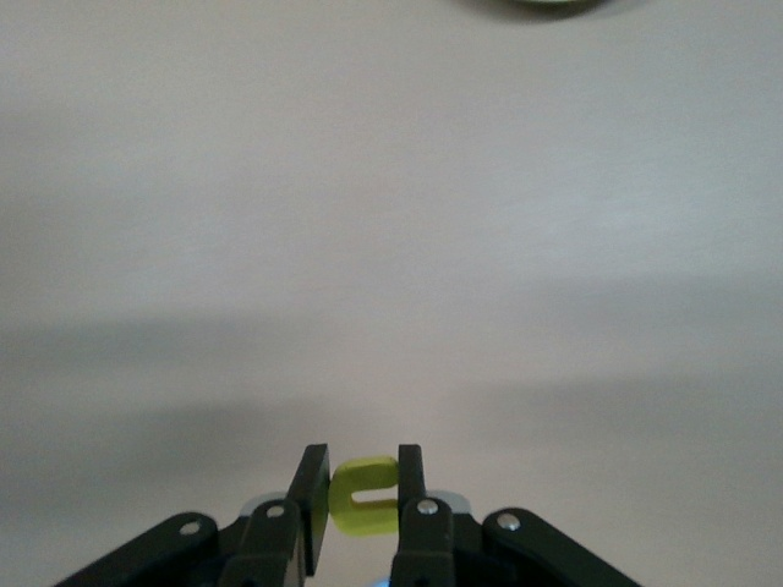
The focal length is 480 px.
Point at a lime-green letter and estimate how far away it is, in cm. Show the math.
Location: (368, 508)
Edge pixels: (363, 457), (363, 536)
Size in pixels = 536 - 457 = 79 px
Actual size ~ 2.4 cm
Depth = focal length * actual size / size in pixels = 480 * 2.4 / 79 = 14.6 cm
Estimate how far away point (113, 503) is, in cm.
31.4
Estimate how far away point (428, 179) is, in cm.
30.5
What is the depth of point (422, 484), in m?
0.13
